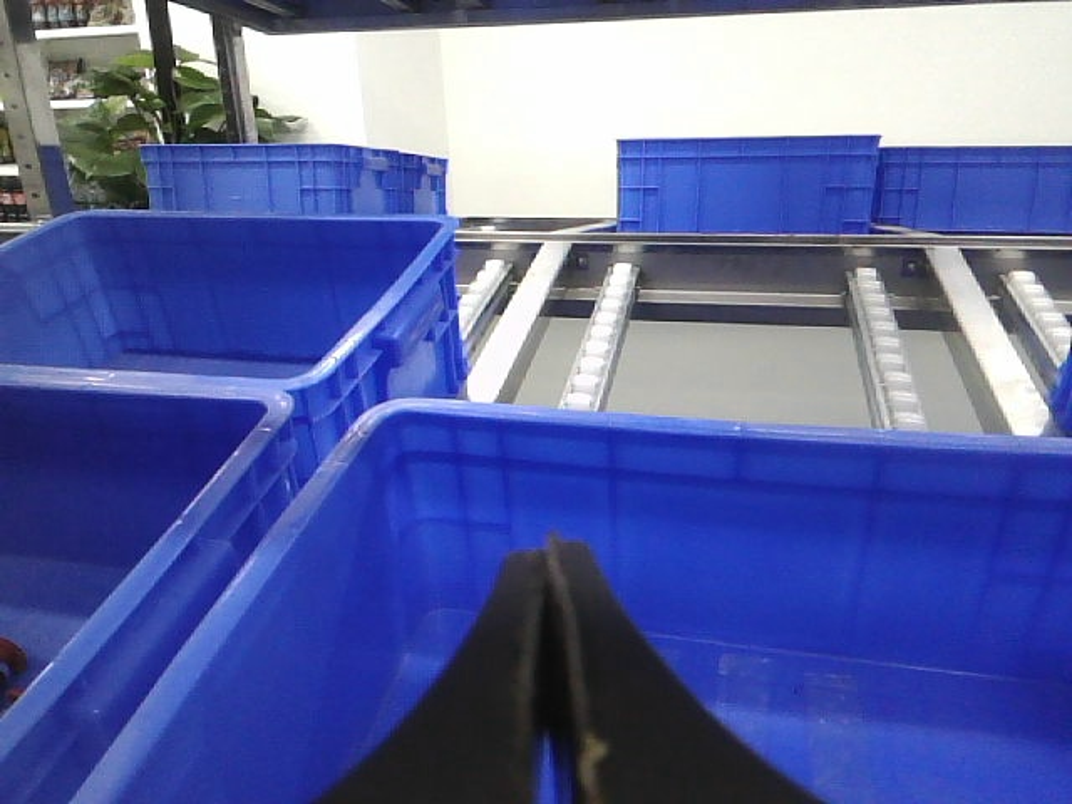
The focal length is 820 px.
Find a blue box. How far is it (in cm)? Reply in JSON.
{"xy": [809, 185], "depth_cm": 140.7}
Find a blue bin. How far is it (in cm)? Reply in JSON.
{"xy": [285, 180], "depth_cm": 160.0}
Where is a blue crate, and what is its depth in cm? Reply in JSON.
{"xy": [855, 590], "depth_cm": 47.3}
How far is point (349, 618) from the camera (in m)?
0.450
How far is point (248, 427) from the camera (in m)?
0.515
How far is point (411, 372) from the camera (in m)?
0.678
